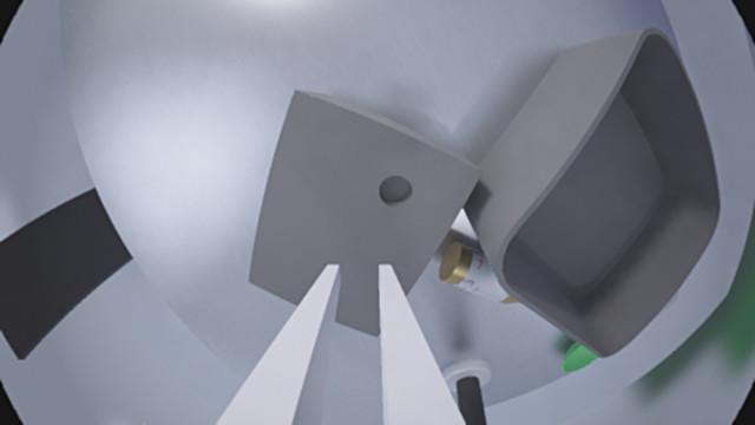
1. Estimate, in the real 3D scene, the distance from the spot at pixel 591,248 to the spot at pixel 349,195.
0.326 metres
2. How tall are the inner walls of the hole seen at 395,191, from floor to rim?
0.011 metres
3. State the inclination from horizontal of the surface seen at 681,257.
90°
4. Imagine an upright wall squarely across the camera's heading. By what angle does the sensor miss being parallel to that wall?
66°
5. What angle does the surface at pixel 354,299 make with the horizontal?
0°
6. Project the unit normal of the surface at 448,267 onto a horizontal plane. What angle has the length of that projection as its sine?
89°
